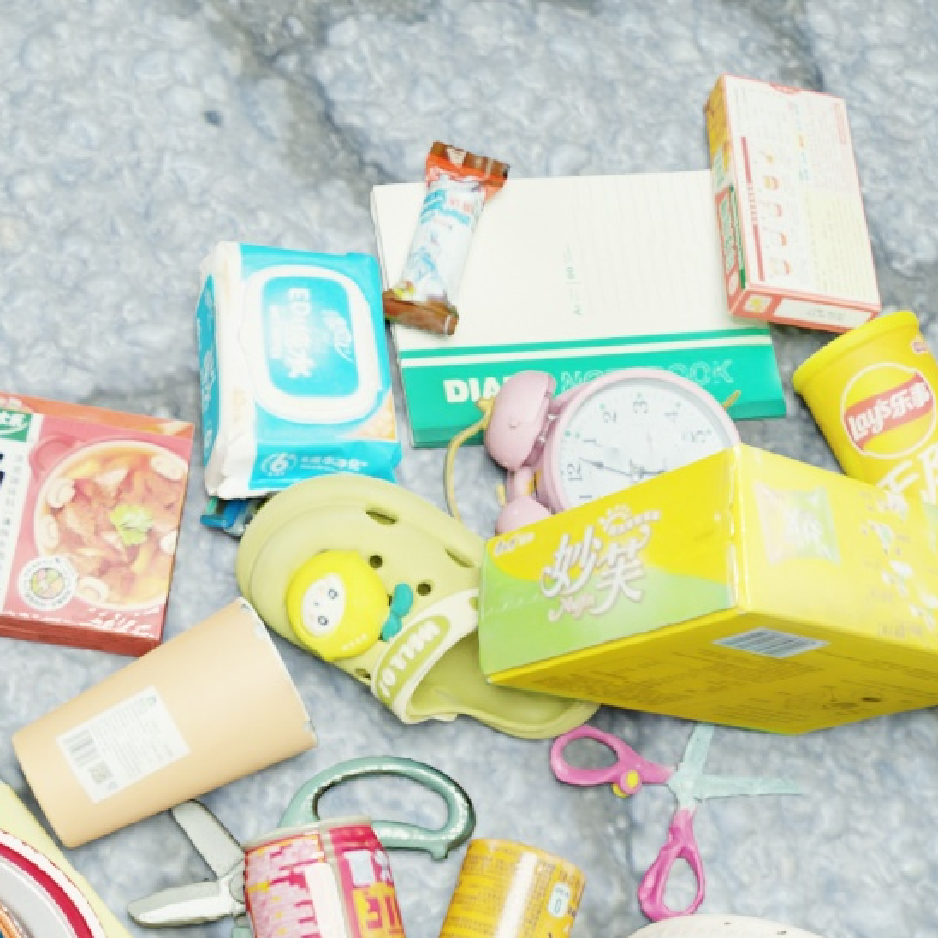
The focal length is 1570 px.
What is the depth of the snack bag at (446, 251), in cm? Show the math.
Edges: (472, 152), (414, 327)
Physical span across the line of sight ~ 9.6 cm
Span in the image = sqrt((472 - 414)**2 + (327 - 152)**2) = 184 px
Depth = focal length * physical span / span in the image = 1570 * 9.6 / 184 = 81.9 cm
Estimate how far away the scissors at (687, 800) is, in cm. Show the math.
Edges: (549, 756), (705, 894)
Physical span across the line of sight ~ 10.3 cm
Span in the image = sqrt((705 - 549)**2 + (894 - 756)**2) = 208 px
Depth = focal length * physical span / span in the image = 1570 * 10.3 / 208 = 77.7 cm
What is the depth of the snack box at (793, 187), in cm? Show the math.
Edges: (772, 83), (806, 328)
Physical span across the line of sight ~ 13.5 cm
Span in the image = sqrt((806 - 772)**2 + (328 - 83)**2) = 247 px
Depth = focal length * physical span / span in the image = 1570 * 13.5 / 247 = 85.8 cm
